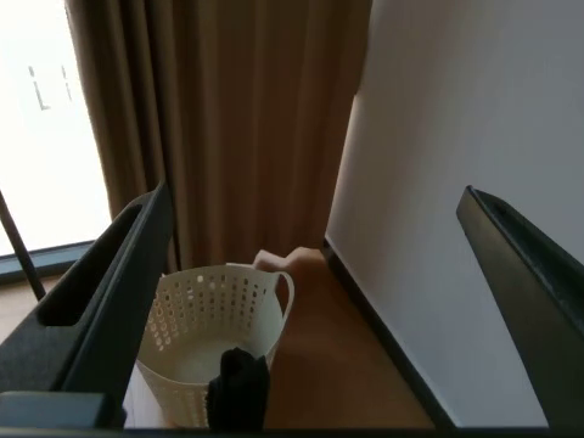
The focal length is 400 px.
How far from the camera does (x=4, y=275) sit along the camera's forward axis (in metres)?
1.38

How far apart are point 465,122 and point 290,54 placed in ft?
1.67

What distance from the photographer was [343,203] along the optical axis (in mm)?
1489

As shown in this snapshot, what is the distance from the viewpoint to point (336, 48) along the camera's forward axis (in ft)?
3.81

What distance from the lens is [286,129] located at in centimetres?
126.4

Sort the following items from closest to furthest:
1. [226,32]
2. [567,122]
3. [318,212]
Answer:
1. [567,122]
2. [226,32]
3. [318,212]

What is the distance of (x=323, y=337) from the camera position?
135.7 cm

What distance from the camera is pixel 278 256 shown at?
1.63 meters

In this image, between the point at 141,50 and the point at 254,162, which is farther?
the point at 254,162

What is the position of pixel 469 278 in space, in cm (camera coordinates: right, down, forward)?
(44.2, 14.7, 98.0)

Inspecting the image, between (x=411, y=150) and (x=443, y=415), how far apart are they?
760 mm

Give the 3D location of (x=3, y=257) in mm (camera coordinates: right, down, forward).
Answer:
(-1072, 142, 1430)

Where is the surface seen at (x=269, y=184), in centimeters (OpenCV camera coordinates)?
(-7.9, -12.3, 140.0)

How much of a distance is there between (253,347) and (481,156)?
827 mm

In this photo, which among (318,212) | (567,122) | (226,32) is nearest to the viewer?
(567,122)

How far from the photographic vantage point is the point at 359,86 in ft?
4.17

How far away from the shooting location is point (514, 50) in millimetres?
766

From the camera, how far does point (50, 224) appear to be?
1.45m

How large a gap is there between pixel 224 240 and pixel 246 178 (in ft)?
0.86

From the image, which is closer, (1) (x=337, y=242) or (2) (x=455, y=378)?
(2) (x=455, y=378)

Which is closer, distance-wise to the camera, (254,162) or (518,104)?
(518,104)

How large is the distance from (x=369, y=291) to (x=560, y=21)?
0.97 m

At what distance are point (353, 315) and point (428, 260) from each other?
1.443 feet
